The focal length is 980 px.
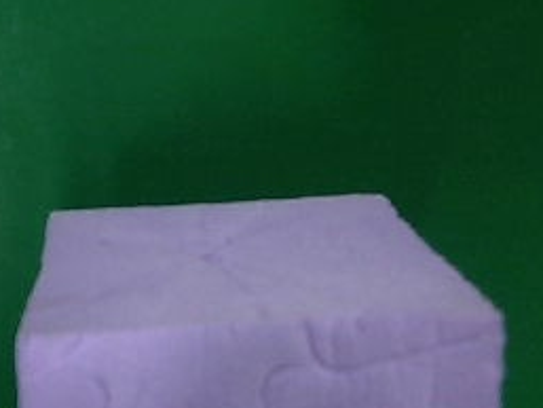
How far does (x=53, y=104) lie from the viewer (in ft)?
0.660

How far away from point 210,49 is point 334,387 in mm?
105

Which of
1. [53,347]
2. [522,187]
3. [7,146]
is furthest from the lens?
[522,187]

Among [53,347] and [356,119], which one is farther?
[356,119]

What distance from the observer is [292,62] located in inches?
8.25

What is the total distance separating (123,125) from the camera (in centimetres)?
20.4

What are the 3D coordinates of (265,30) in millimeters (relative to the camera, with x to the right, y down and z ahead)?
(-1, -37, 207)

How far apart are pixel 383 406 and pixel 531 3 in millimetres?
127

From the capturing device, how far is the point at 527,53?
0.219 m

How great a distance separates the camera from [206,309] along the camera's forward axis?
0.118 metres

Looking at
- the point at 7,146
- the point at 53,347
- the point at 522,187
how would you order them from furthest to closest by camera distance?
the point at 522,187, the point at 7,146, the point at 53,347

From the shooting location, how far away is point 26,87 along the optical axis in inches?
7.85

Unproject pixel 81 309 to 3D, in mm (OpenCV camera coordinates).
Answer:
(-23, 13, 119)

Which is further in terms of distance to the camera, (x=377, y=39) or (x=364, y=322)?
(x=377, y=39)

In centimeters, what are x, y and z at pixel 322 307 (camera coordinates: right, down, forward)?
(0.6, 1.2, 11.9)

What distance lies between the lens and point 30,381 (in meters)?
0.113

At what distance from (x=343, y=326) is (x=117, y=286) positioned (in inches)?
1.15

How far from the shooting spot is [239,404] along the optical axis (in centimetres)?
11.6

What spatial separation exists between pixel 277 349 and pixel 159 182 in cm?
9.7

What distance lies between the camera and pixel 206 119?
0.208 m

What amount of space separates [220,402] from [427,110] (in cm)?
11.6
